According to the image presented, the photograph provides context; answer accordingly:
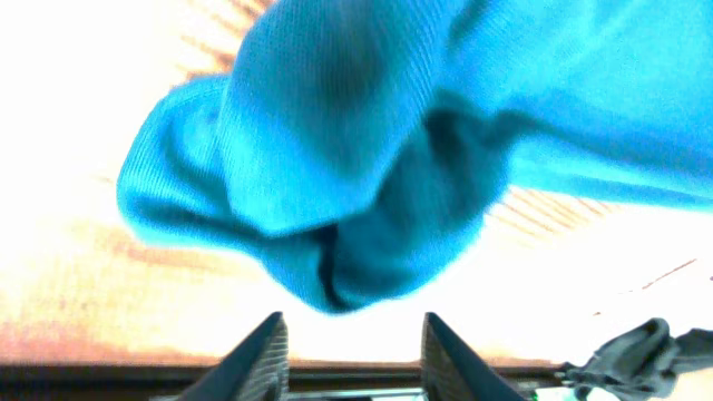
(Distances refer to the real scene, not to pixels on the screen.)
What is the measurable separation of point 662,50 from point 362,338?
0.24 m

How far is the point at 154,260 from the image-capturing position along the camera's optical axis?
0.504 feet

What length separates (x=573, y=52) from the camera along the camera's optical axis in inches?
5.92

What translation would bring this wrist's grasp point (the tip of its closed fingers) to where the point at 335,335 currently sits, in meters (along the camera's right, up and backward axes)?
(-0.013, -0.058, -0.149)

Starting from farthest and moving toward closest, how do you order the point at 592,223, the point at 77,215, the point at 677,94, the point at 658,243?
1. the point at 658,243
2. the point at 592,223
3. the point at 677,94
4. the point at 77,215

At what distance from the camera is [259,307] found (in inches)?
7.79

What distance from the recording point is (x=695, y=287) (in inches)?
17.21

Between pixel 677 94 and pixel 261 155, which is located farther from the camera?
pixel 677 94

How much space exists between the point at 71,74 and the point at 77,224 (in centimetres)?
5.9

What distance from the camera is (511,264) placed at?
25.7cm

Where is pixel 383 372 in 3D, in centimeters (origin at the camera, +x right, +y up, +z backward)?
(2.3, -14.6, -30.7)

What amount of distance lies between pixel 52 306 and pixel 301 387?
0.17m

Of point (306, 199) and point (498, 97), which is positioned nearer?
point (306, 199)

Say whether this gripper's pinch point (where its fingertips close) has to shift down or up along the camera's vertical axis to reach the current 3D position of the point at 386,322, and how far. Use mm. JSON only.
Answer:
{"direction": "down", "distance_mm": 52}

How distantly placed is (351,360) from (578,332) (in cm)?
29.4

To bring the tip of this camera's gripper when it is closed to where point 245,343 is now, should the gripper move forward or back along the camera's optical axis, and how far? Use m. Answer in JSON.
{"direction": "back", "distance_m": 0.021}

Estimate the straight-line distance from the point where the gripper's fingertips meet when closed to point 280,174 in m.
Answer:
0.05

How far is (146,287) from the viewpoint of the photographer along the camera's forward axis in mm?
163

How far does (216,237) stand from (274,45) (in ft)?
0.26

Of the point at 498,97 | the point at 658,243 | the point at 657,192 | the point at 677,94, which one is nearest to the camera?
the point at 498,97

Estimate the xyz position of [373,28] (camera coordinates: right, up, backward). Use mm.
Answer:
(5, 50, -105)

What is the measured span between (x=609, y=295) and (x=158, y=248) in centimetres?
41.6

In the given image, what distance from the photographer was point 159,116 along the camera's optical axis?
11.5 cm

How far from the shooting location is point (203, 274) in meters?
0.17

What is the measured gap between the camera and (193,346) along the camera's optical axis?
0.667 feet

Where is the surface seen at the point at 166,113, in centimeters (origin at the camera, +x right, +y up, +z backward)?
(-6.1, 2.8, -11.5)

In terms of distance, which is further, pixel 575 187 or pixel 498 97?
pixel 575 187
